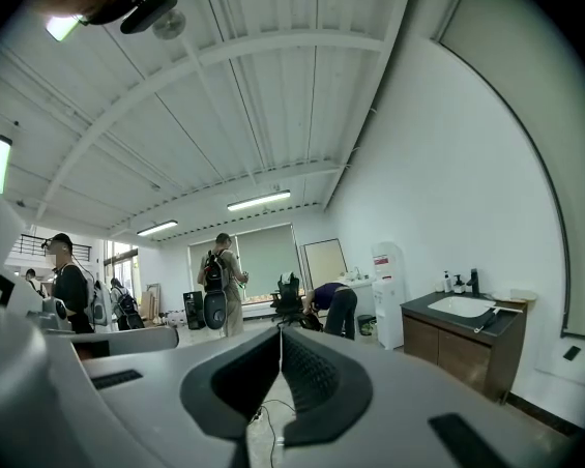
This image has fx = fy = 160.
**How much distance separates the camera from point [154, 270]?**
427.2 cm

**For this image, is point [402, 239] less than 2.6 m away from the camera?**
yes

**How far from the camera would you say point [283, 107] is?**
152.0 cm

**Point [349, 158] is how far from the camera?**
260.6 cm

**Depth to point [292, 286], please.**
351.3 cm

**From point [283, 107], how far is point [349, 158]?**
155.0 cm

